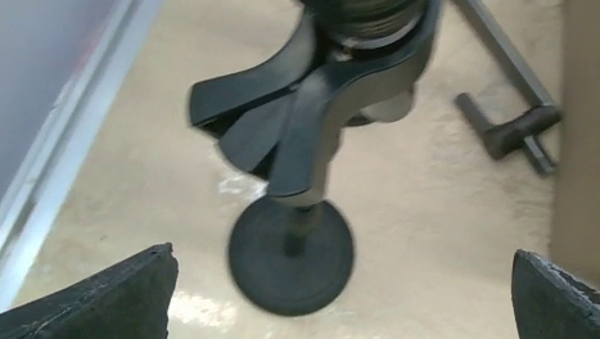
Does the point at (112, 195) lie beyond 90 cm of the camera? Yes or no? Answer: No.
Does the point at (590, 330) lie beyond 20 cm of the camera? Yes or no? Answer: No.
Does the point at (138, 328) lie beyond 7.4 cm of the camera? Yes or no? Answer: Yes.
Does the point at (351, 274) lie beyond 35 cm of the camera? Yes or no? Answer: Yes.
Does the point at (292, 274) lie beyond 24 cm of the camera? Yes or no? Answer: Yes.
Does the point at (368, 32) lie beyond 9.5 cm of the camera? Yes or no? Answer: Yes.
